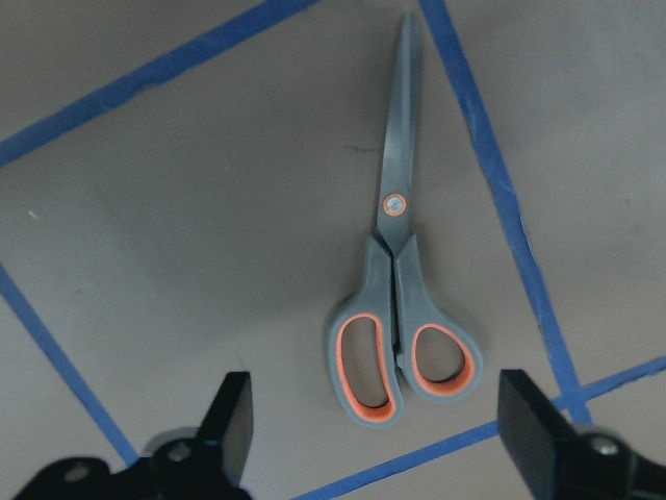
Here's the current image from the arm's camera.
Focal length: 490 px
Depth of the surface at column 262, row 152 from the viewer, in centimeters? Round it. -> 22 cm
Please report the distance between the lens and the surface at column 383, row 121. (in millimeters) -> 220 mm
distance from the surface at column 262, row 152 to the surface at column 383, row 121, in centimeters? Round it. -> 6 cm
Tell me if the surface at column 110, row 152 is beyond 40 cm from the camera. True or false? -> false
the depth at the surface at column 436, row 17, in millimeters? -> 206 mm
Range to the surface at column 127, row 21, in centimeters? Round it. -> 21 cm
